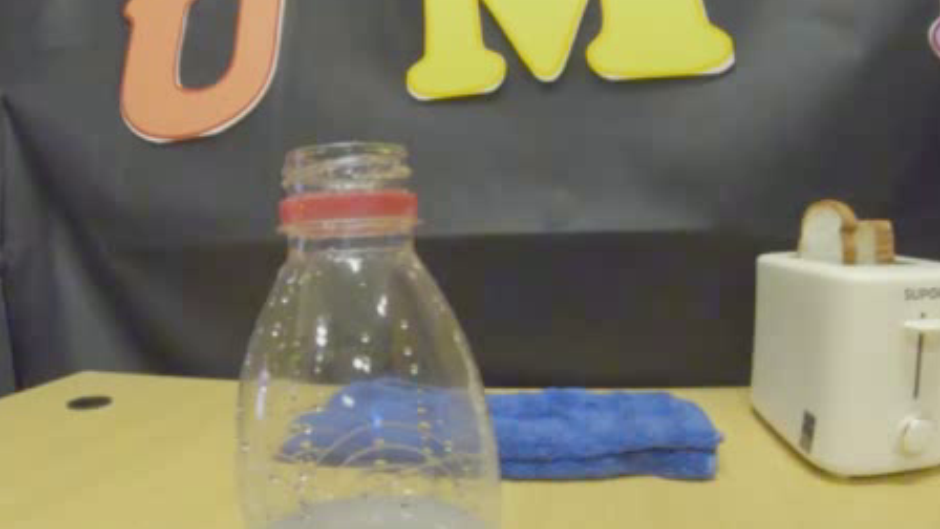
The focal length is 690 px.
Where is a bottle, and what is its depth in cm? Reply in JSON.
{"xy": [366, 425], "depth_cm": 14.2}
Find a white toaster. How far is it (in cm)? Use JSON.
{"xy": [861, 309], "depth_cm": 38.6}
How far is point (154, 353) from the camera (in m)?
0.952
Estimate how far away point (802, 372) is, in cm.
46.4
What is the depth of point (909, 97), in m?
0.502
